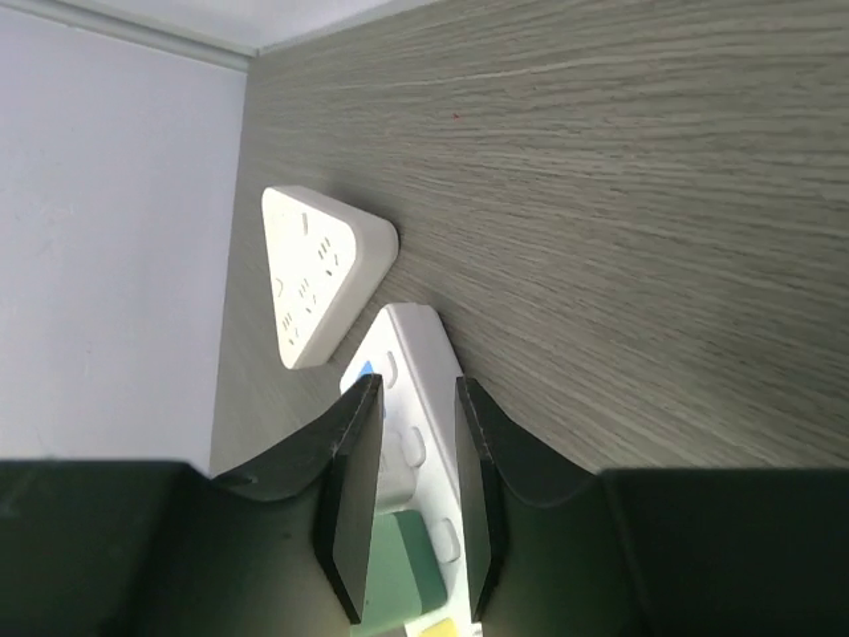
The sideways correction needed to align the end effector with the white power strip at pixel [332, 251] is 54 mm to the left.
